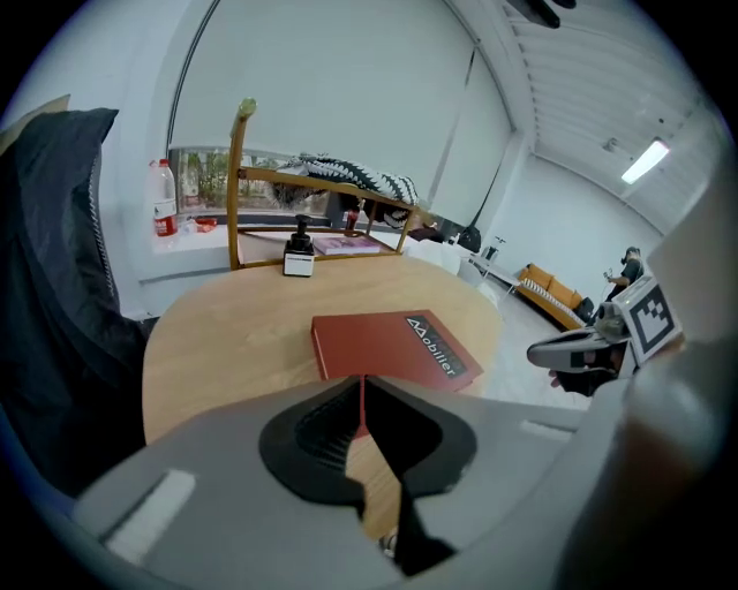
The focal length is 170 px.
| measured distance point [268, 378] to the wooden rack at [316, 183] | 16.2 inches |
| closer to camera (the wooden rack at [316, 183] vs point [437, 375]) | point [437, 375] |
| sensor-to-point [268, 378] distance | 7.4 inches |
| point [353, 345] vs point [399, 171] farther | point [399, 171] |
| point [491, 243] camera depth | 118.9 inches |
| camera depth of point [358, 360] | 8.3 inches |
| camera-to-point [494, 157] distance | 66.7 inches |
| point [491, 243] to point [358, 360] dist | 158.1 inches |
